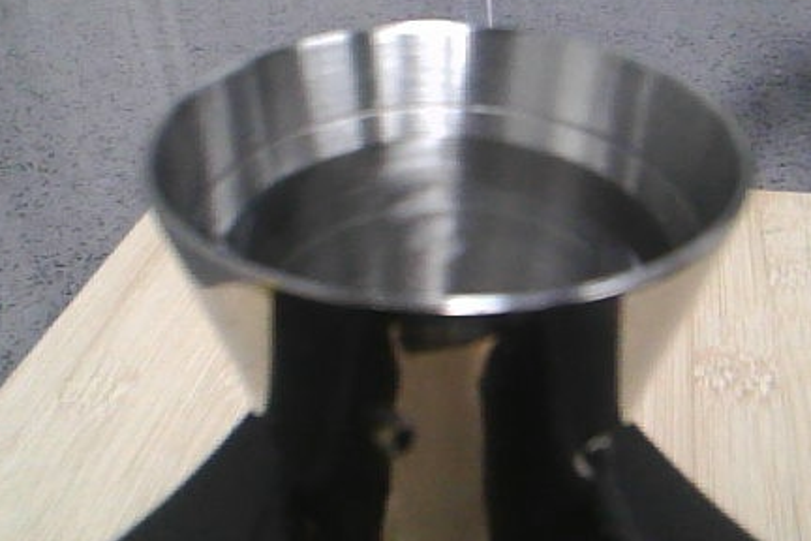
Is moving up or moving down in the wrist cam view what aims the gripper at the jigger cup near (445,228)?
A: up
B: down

A

